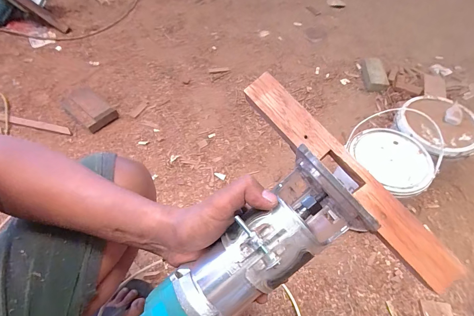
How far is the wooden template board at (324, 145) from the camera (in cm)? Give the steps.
Edges: (253, 83), (453, 283)
True span ≈ 25.1 cm
Apparent span = √((453 − 253)² + (283 − 83)²) = 283 px
Focal length ≈ 270 px
Depth = focal length × true span / apparent span = 270 × 25.1 / 283 = 23.9 cm
